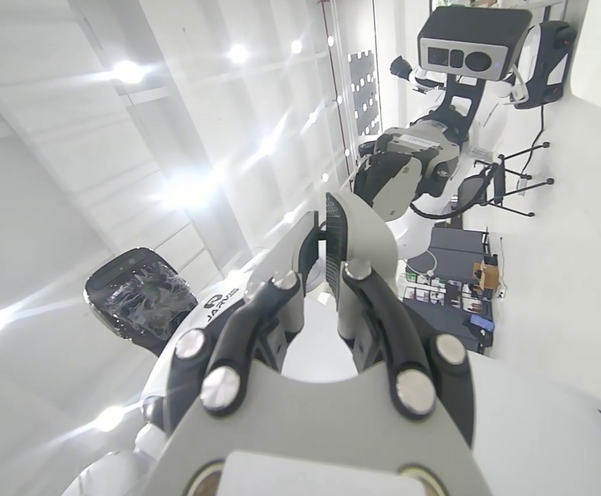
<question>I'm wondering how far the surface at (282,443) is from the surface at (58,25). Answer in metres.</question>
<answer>5.10 metres</answer>
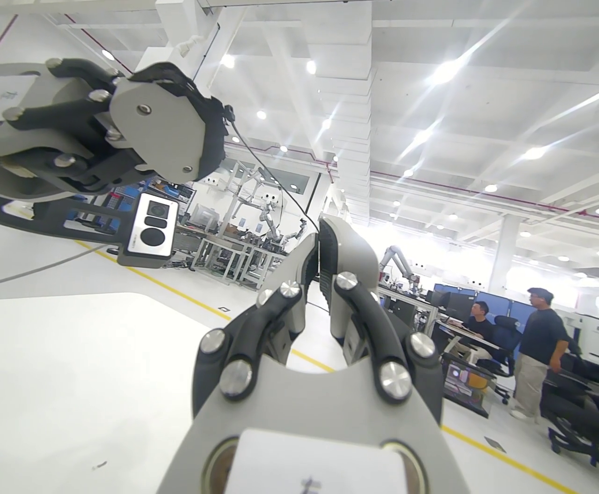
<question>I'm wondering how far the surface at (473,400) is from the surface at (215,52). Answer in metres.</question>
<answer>5.66 metres</answer>
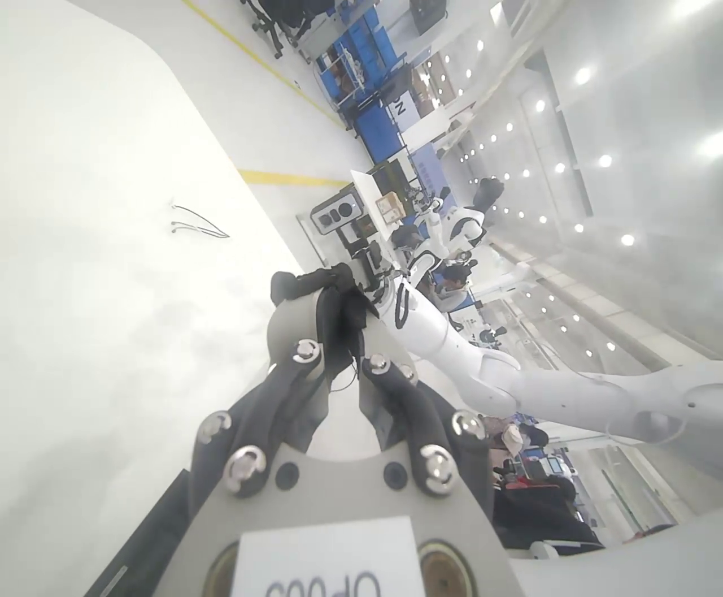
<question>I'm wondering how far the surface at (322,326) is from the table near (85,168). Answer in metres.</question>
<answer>0.40 metres</answer>
